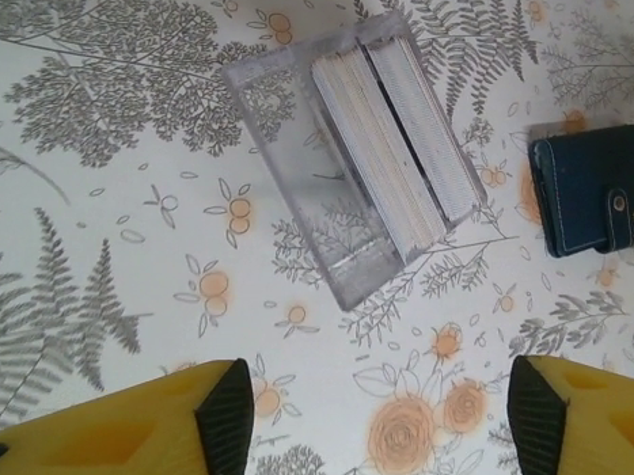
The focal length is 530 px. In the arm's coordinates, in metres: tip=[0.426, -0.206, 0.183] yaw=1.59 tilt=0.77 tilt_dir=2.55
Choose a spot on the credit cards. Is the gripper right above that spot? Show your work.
Credit cards: pixel (388, 139)
Where the gripper would land: (204, 315)
Gap right in the picture ≈ 0.056 m
Gap up in the picture ≈ 0.071 m
Picture right, in the arm's axes = (cos(yaw), sin(yaw)) = (cos(1.59), sin(1.59)) = (-0.019, 1.000)
Picture up, in the arm's axes = (-sin(yaw), cos(yaw)) = (-1.000, -0.019)
Move = gap right × picture right + gap up × picture up = 0.056 × (-0.019, 1.000) + 0.071 × (-1.000, -0.019) = (-0.072, 0.055) m
Goal = tip + move = (0.426, -0.206) + (-0.072, 0.055) = (0.354, -0.151) m
Distance to move = √((-0.072)² + 0.055²) = 0.091 m
Lined up (within 0.02 m)? 0.091 ≥ 0.02, so no
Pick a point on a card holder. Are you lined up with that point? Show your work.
Card holder: pixel (592, 187)
Where the gripper would land: (204, 315)
Gap right in the picture ≈ 0.237 m
Gap up in the picture ≈ 0.069 m
Picture right, in the arm's axes = (cos(yaw), sin(yaw)) = (cos(1.59), sin(1.59)) = (-0.019, 1.000)
Picture up, in the arm's axes = (-sin(yaw), cos(yaw)) = (-1.000, -0.019)
Move = gap right × picture right + gap up × picture up = 0.237 × (-0.019, 1.000) + 0.069 × (-1.000, -0.019) = (-0.074, 0.236) m
Goal = tip + move = (0.426, -0.206) + (-0.074, 0.236) = (0.352, 0.030) m
Distance to move = √((-0.074)² + 0.236²) = 0.247 m
Lined up (within 0.02 m)? 0.247 ≥ 0.02, so no
